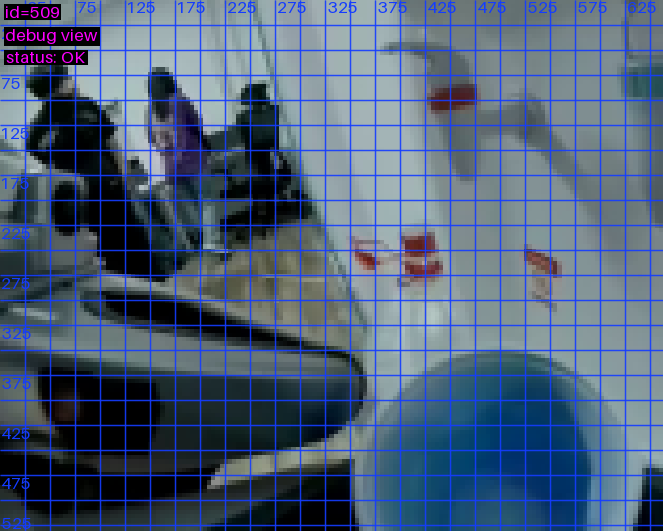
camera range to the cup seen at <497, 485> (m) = 0.08
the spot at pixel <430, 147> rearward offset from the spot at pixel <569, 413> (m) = 0.16
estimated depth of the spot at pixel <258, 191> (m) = 3.03
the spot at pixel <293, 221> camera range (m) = 3.14
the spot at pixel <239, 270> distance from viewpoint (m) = 2.49
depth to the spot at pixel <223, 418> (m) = 0.09
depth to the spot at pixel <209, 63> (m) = 3.52
